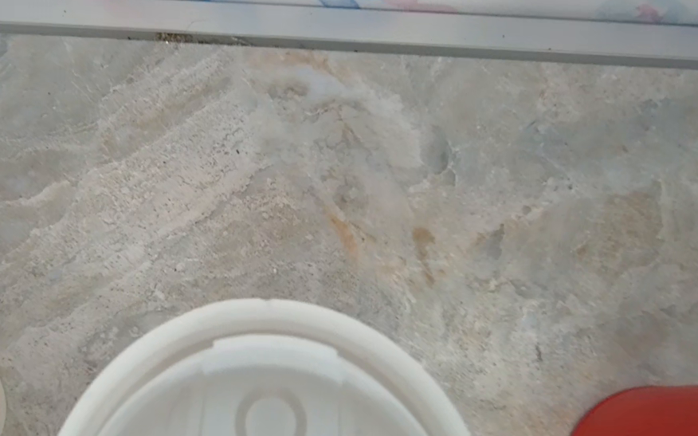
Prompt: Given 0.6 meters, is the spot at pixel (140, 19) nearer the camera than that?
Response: Yes.

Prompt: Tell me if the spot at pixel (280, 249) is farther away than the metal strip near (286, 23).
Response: No.

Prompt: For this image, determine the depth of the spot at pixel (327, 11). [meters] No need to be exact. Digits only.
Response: 0.34

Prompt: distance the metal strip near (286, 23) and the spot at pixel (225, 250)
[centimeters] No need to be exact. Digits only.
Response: 14

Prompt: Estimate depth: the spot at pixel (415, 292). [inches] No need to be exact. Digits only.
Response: 11

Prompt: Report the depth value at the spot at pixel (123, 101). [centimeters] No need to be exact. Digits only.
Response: 30

